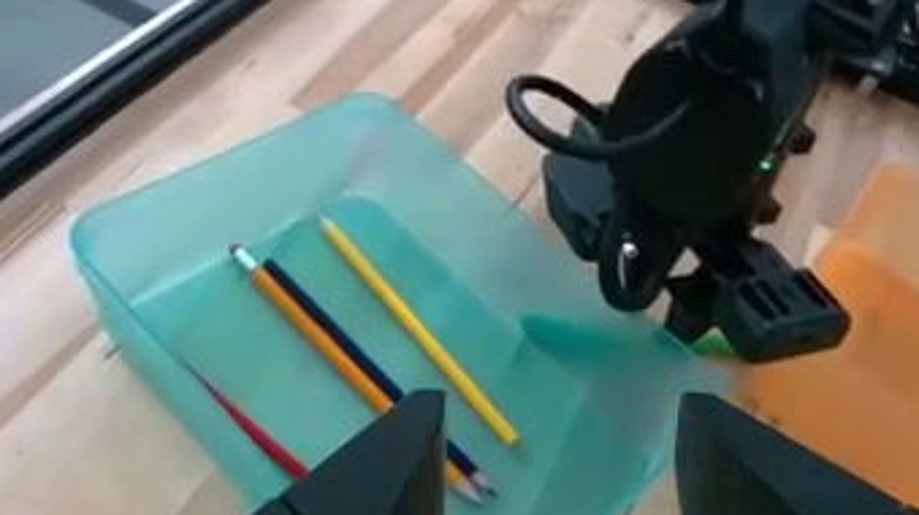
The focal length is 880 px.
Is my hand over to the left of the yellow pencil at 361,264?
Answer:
No
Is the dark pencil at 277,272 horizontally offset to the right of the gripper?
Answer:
No
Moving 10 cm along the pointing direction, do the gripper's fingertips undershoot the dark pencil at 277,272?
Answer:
Yes
